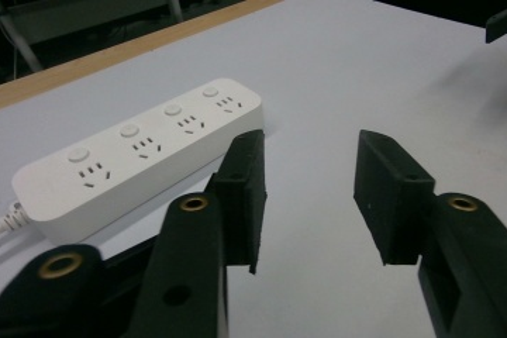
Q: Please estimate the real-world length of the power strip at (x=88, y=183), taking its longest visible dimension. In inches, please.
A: around 7.7 inches
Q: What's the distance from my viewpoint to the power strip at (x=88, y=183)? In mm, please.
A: Looks like 221 millimeters.
